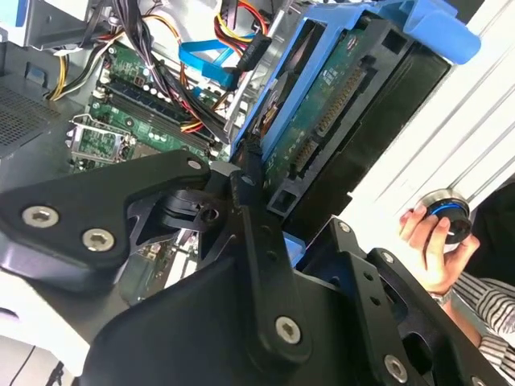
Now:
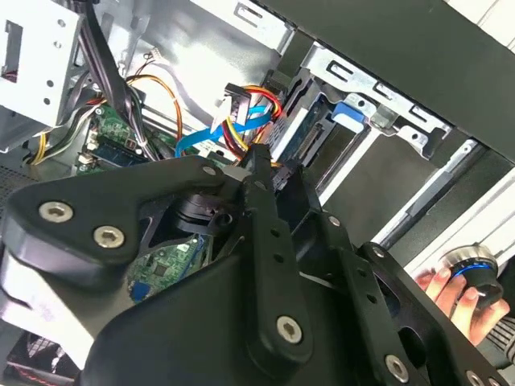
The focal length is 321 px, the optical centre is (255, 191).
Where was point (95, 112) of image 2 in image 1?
[108, 50]
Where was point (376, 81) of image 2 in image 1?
out of view
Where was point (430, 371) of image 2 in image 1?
on the gripper
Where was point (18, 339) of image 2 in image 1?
hidden
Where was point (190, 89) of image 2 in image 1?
[192, 32]
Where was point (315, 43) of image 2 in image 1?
out of view
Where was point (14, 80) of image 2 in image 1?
out of view
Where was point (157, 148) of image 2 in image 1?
[163, 75]
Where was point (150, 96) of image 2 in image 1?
[156, 38]
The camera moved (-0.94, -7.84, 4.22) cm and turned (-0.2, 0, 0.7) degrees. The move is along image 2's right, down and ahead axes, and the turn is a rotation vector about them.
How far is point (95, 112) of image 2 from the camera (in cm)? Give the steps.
Same point in image 1: (108, 50)
Lens distortion: small
With the camera's turn undone = (108, 50) rotated by (0.2, 0, -0.7) degrees = (106, 50)
Disparity in y = 50 − 112 = -62 px
Pixels from centre = 50 − 191 = -141 px
Depth = (focal length × move down − pixels from centre × move ahead) / disparity = (321 × (-7.84) − (-141) × 4.22) / (-62) = (-2516.64 − (-595.02)) / (-62) = -1921.62 / (-62) = 31.0 cm
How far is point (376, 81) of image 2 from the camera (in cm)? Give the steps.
Same point in image 1: out of view, so can't triangulate
Depth by eye ≈ 14.5 cm
